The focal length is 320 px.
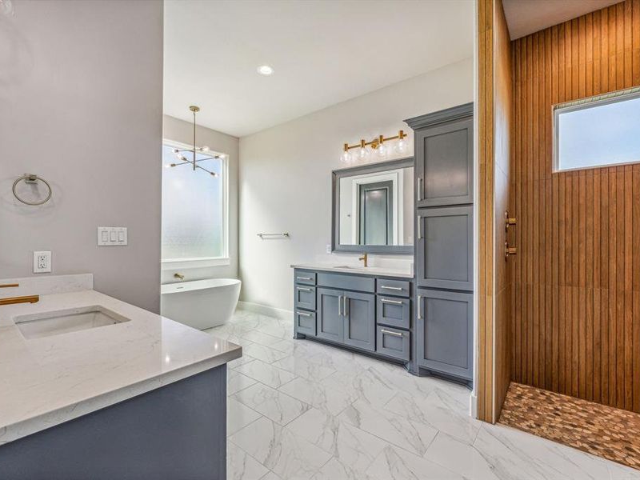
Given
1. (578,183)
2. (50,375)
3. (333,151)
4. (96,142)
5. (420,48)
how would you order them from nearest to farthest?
(50,375)
(96,142)
(578,183)
(420,48)
(333,151)

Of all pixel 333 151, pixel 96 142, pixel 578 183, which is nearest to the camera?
pixel 96 142

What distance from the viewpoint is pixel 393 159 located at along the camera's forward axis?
11.4 feet

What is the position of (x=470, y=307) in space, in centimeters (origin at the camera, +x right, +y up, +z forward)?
(114, -52, 243)

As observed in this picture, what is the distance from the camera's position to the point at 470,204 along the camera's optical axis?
96.3 inches

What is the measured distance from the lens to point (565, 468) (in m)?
1.62

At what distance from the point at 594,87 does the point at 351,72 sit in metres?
2.01

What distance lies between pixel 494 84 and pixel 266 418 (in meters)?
2.55

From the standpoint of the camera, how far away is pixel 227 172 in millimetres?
5057

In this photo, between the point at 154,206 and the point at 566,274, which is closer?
the point at 154,206

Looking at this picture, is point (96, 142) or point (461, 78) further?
point (461, 78)

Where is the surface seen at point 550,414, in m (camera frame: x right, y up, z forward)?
(1.54, -1.17, 2.14)

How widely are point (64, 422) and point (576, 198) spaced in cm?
307

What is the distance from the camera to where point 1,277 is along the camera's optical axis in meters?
1.48

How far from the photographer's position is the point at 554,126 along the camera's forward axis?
2.48 m

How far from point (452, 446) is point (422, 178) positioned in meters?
1.92

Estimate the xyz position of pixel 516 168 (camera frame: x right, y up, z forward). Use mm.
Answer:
(1626, 593, 2646)

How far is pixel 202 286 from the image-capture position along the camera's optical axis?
4335mm

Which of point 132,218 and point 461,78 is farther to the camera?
point 461,78

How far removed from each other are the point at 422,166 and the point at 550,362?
1845mm

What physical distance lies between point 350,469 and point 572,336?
1.97 m

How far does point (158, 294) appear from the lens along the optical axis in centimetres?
207

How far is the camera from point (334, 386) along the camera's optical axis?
2.48 m
